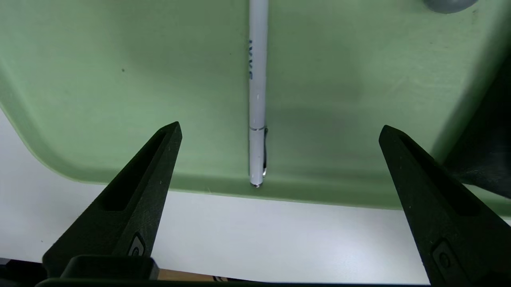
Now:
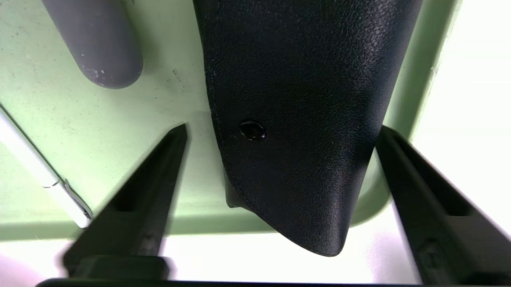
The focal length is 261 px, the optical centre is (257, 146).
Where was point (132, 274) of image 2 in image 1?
on the gripper
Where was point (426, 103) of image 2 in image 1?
out of view
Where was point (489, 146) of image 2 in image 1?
out of view
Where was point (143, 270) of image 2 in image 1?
on the gripper
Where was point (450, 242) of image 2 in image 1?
on the gripper
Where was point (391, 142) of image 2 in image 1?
on the gripper
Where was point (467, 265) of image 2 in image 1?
on the gripper
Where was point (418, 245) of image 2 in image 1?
on the gripper
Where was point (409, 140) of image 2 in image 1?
out of view
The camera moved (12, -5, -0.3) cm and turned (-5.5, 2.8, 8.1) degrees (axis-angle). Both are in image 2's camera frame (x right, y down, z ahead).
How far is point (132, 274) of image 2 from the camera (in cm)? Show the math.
Same point in image 1: it moves with the camera, so can't triangulate
Estimated depth ≈ 6.1 cm
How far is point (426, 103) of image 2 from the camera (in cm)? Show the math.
Same point in image 1: out of view, so can't triangulate
Estimated depth ≈ 13.4 cm
